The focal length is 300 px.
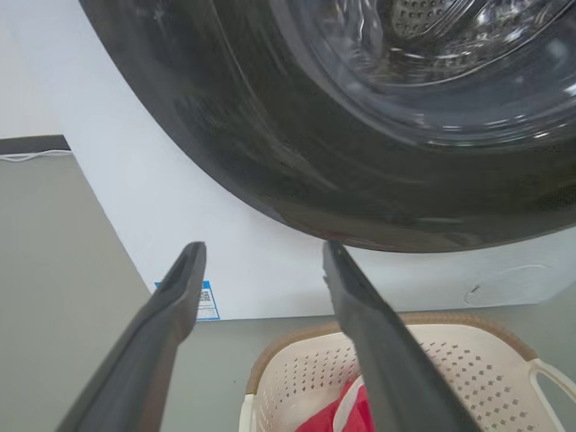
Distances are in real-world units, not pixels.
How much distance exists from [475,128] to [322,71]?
0.14m

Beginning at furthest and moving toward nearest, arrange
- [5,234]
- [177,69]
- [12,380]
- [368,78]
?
[5,234] → [12,380] → [368,78] → [177,69]

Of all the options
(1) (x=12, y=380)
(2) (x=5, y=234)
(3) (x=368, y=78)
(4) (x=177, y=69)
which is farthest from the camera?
(2) (x=5, y=234)

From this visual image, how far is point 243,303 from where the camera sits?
1.400ft

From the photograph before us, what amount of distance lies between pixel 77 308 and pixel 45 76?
45.0 centimetres

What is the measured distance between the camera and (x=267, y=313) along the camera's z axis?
457 millimetres

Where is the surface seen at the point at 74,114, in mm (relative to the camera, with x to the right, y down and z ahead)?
(-160, -76, 204)

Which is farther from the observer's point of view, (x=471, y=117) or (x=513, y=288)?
(x=513, y=288)

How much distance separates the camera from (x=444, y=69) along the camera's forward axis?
24.5 centimetres

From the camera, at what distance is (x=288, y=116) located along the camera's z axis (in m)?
0.21

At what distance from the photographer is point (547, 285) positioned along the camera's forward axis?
46.8cm

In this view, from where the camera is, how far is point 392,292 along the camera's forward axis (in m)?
0.43

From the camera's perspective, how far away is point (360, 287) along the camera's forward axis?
0.249ft

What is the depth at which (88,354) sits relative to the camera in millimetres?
435

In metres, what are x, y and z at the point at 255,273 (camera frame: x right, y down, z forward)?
(-0.041, 0.073, 0.374)

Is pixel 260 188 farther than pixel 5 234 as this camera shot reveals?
No

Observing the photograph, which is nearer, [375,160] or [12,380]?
[375,160]

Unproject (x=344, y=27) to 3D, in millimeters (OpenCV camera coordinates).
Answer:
(42, -140, 214)

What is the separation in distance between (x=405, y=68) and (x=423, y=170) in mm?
86

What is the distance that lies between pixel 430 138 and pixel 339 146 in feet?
0.27

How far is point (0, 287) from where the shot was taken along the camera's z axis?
0.51 metres

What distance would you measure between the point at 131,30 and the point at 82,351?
0.49 metres

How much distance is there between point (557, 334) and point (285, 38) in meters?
0.60
